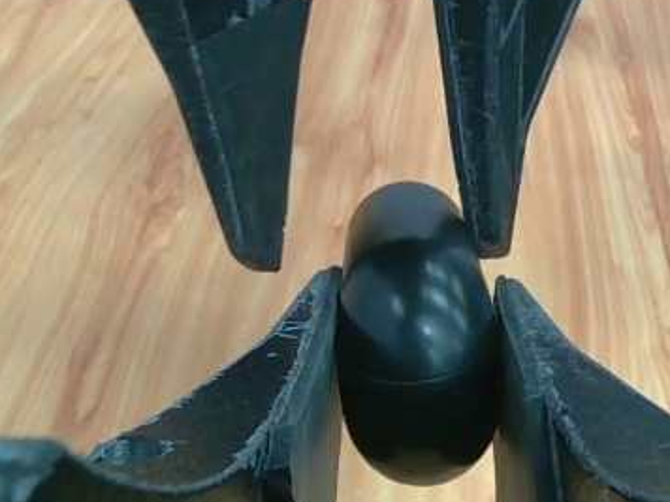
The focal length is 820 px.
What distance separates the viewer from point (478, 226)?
0.477 ft

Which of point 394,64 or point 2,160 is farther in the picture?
point 394,64

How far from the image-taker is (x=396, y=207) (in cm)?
13.9

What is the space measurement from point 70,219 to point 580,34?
401mm

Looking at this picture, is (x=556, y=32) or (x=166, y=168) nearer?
(x=556, y=32)

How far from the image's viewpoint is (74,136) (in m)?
0.518

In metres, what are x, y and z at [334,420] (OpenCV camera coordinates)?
(0.000, 0.023, 0.116)

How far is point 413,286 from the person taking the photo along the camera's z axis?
116mm

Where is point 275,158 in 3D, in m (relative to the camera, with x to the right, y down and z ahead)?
(-0.012, -0.020, 0.172)

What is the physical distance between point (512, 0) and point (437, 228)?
0.046 meters

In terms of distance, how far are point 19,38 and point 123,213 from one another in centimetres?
19.6

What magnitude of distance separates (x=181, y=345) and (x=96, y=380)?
4.1 centimetres

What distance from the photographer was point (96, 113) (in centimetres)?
53.2

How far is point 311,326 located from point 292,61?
90 millimetres

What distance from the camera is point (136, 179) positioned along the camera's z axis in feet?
1.617

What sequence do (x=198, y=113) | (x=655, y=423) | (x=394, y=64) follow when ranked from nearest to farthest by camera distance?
(x=655, y=423) → (x=198, y=113) → (x=394, y=64)

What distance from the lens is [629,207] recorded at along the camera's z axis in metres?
0.488

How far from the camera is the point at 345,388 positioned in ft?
0.387

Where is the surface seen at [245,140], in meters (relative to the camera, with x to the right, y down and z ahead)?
(-0.017, -0.022, 0.161)

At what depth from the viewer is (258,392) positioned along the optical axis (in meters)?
0.091

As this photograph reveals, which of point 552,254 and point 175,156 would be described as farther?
point 175,156

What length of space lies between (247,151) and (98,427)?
0.845 feet

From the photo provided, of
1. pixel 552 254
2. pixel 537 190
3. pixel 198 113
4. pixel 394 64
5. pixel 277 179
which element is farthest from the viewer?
pixel 394 64
